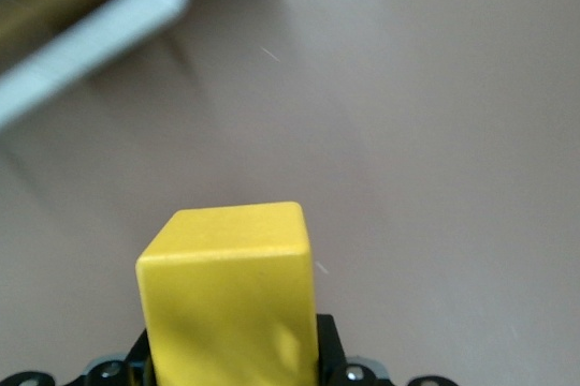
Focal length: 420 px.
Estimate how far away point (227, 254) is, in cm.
11.8
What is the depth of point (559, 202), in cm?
36.3
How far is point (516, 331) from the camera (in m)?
0.384
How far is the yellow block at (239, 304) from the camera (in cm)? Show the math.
Physical span ≈ 4.9 cm
Opposite edges: (144, 312), (313, 298)
Apparent span = √((313 - 144)² + (312 - 298)²) = 170 px
Depth = focal length · physical span / apparent span = 420 · 4.9 / 170 = 12.1 cm
